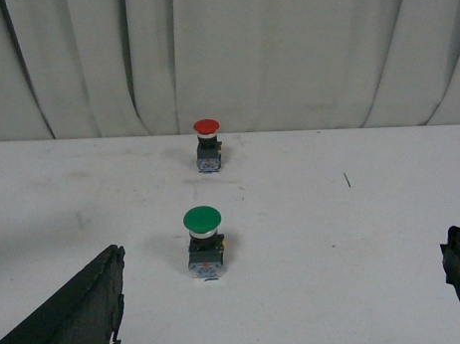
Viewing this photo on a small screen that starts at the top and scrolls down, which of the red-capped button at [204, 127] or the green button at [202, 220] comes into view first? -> The red-capped button.
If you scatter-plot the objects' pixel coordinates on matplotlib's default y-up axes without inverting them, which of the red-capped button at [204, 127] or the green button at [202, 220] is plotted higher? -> The green button.
